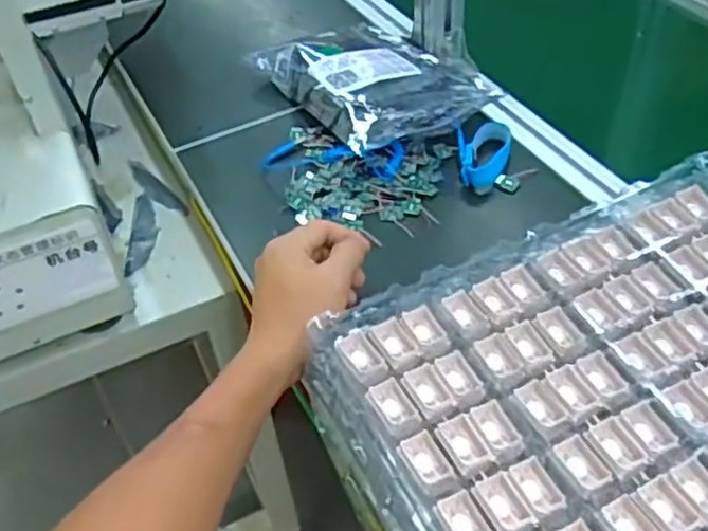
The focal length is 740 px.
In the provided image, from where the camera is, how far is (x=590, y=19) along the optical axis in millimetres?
1115

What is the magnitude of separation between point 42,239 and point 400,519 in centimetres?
36.0

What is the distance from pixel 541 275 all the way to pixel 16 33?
459mm

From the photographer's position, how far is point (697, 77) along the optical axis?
143.0 centimetres

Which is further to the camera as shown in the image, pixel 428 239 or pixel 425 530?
pixel 428 239

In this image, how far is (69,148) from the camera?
653 mm

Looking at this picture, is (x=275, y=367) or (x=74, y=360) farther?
(x=74, y=360)

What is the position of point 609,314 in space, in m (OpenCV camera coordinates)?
(0.176, 0.034, 0.507)

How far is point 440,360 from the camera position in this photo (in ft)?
1.596

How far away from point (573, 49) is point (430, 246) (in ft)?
2.223

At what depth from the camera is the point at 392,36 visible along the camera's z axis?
873mm

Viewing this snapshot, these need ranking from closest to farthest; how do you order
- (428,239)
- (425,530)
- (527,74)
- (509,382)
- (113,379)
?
(425,530) < (509,382) < (428,239) < (113,379) < (527,74)

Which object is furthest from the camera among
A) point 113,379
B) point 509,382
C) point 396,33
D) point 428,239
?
point 113,379

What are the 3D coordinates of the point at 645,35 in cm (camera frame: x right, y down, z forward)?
(40.0, -31.6, 101.0)

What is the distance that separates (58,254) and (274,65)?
349mm

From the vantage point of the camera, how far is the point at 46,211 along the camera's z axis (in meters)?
0.586

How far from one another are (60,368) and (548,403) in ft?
1.513

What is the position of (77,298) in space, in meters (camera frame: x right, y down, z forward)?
(-0.237, 0.029, 0.632)

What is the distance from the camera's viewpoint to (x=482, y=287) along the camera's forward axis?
20.82 inches

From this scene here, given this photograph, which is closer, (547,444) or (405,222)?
(547,444)

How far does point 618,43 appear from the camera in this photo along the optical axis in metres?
1.097

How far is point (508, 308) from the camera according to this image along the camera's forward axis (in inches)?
20.30

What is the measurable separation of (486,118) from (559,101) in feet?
1.692
